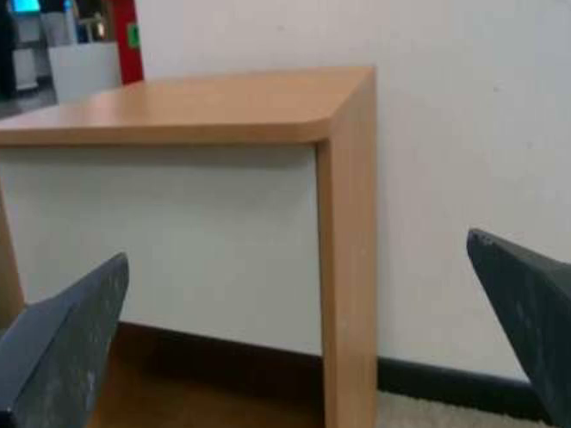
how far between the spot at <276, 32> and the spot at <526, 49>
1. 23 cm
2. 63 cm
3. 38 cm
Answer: 3. 38 cm
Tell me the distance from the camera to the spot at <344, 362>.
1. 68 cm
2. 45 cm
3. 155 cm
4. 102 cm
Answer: 2. 45 cm
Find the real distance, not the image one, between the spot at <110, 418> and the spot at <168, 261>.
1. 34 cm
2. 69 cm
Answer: 1. 34 cm
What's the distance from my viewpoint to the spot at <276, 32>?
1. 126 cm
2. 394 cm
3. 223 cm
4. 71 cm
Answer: 4. 71 cm
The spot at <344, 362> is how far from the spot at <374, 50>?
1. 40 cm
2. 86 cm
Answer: 1. 40 cm
